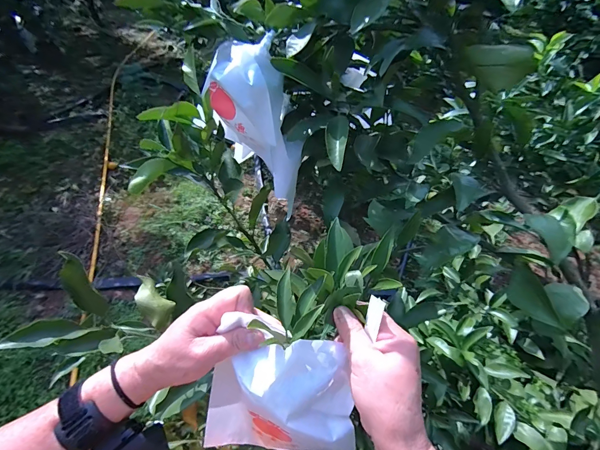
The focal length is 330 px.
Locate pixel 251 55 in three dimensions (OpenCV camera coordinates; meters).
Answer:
(-0.052, -0.182, 0.364)

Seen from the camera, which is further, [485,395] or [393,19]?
[485,395]

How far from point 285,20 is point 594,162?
34.55 inches

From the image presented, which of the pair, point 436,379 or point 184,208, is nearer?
point 436,379

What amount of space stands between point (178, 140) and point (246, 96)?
116 millimetres

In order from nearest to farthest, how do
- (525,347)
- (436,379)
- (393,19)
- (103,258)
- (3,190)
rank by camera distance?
1. (393,19)
2. (436,379)
3. (525,347)
4. (103,258)
5. (3,190)

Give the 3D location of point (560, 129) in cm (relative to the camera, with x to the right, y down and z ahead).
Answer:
(60.1, -22.0, 78.9)

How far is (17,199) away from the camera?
181.6cm

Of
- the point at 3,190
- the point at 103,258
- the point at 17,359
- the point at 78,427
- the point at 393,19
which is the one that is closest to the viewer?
the point at 78,427

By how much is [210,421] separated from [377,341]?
21.0cm

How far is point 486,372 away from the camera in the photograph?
628 mm

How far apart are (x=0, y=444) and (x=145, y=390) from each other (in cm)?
11.2

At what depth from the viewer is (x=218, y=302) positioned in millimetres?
290

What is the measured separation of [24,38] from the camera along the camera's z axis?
1.964 meters

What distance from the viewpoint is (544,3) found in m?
2.141

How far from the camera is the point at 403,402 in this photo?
24.1 centimetres

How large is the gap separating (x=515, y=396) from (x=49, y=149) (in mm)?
2644

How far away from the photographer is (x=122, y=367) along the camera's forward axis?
0.288 metres

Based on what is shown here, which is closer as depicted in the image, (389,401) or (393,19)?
(389,401)

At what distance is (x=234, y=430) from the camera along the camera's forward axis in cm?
36.0

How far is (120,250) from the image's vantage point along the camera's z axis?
1648 mm

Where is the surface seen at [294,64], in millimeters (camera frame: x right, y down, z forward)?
(-6, -167, 355)

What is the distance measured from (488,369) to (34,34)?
9.422ft
